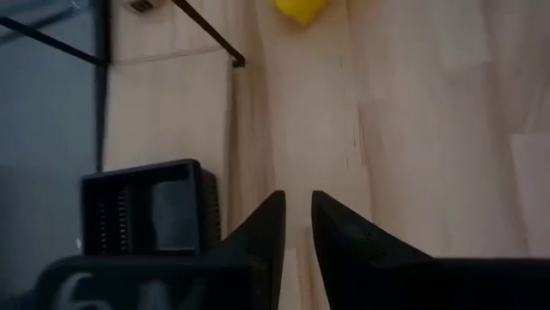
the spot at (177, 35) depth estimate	434 mm
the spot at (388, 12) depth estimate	335 mm
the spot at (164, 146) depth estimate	375 mm
